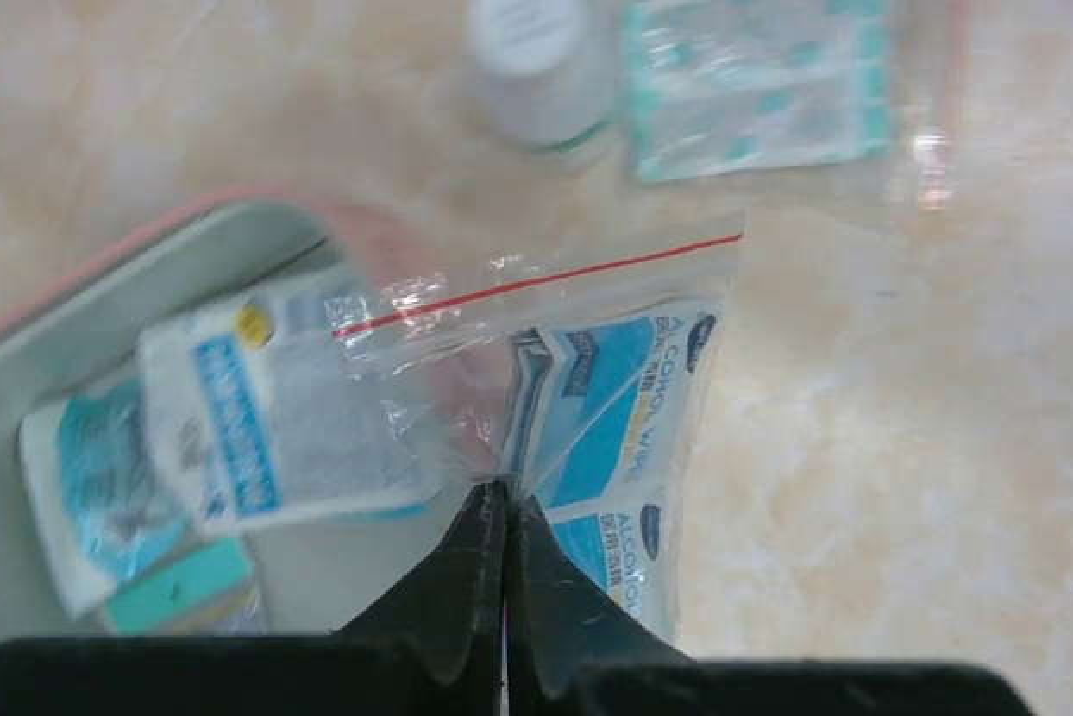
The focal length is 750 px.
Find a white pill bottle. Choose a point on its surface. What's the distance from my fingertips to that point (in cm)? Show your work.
Where the fingertips would meet: at (502, 511), depth ≈ 14.9 cm
White pill bottle: at (542, 73), depth ≈ 19.4 cm
Ahead = object depth - fingertip depth = 19.4 - 14.9 = 4.5 cm
Right of the fingertips ≈ 1.1 cm
Down from the fingertips ≈ -10.8 cm
Straight-line distance = √(ahead² + right² + down²) = √(4.5² + 1.1² + (-10.8)²) = 11.8 cm
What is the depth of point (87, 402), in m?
0.318
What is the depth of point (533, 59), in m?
0.192
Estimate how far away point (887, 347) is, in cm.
27.9
